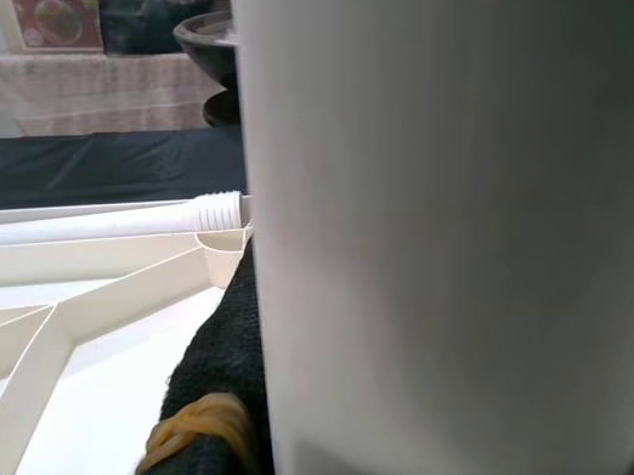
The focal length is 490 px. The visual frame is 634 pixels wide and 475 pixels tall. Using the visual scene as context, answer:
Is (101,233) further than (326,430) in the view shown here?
Yes

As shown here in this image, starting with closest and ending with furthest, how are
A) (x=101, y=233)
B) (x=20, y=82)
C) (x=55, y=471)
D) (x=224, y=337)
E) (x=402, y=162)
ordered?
(x=402, y=162)
(x=224, y=337)
(x=55, y=471)
(x=101, y=233)
(x=20, y=82)

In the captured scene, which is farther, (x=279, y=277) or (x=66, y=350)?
(x=66, y=350)

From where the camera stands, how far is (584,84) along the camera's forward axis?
43mm

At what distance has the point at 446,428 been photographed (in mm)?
63

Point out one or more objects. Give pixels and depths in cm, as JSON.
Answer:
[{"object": "loose leg", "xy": [91, 222], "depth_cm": 36.9}]

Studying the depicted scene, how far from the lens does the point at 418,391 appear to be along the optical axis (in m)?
0.06

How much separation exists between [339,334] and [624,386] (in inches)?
1.42

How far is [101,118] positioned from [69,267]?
803mm

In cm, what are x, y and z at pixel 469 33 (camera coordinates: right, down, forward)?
(1.4, -1.9, 4.3)

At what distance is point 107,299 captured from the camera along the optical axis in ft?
0.98

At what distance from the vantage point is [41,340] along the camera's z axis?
0.27m

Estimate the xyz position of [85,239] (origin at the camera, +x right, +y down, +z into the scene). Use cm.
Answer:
(-16.1, 0.1, 35.3)

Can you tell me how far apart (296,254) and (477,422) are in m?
0.03

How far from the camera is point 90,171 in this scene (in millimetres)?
511

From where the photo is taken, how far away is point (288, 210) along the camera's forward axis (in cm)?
6.0

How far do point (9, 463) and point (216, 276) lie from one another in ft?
0.47

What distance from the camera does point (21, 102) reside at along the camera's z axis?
1.00 m
